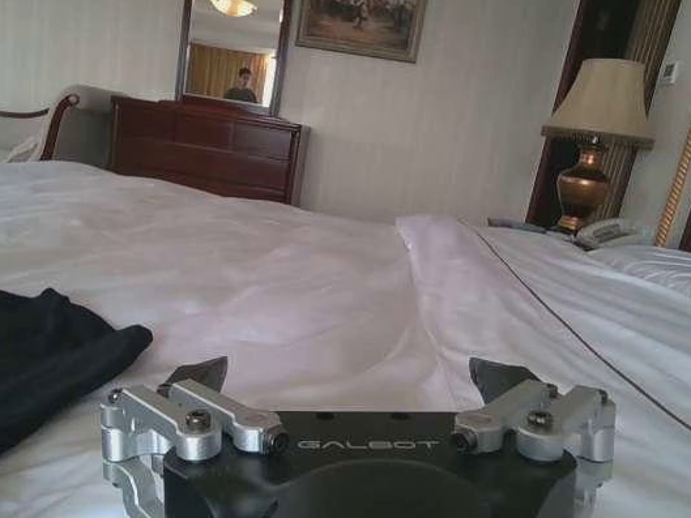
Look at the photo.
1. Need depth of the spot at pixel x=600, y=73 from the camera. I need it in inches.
81.5 in
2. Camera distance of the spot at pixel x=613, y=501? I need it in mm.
336 mm
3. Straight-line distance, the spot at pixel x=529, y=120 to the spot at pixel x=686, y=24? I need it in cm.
135.9 cm
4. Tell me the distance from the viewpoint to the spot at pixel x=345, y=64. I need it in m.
3.365 m
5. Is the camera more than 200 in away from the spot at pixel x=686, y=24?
Nope
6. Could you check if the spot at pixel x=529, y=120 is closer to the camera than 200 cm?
Nope
